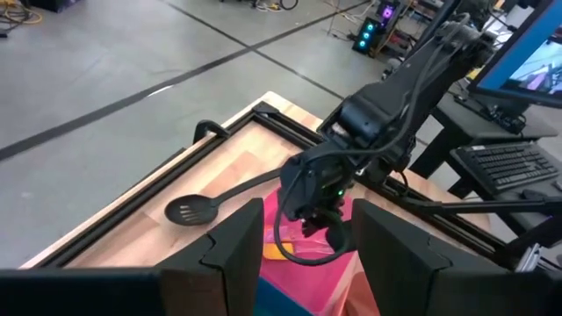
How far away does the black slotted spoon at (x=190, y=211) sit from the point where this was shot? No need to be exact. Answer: approx. 0.5 meters
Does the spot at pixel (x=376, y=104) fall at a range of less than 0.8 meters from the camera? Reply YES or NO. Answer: YES
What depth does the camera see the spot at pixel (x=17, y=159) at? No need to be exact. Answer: approx. 1.4 meters
